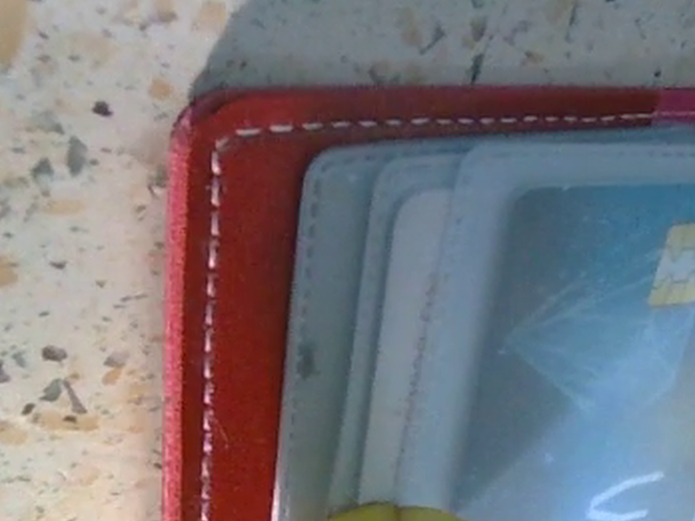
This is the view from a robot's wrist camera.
Input: Which of the blue card seen at [626, 366] or the red card holder seen at [236, 328] is the shorter distance from the camera?
Output: the red card holder
Input: How far away from the viewer does the point at [68, 280] sit?
Output: around 68 mm
Input: Checking: how far is the point at [554, 68] from my camera right now?
Output: around 85 mm
Input: Tell me if the point at [362, 234] is beyond 30 mm from the camera. Reply YES or NO.
Output: YES
Input: From this vantage point, how far off is the point at [142, 376]?
Output: around 76 mm
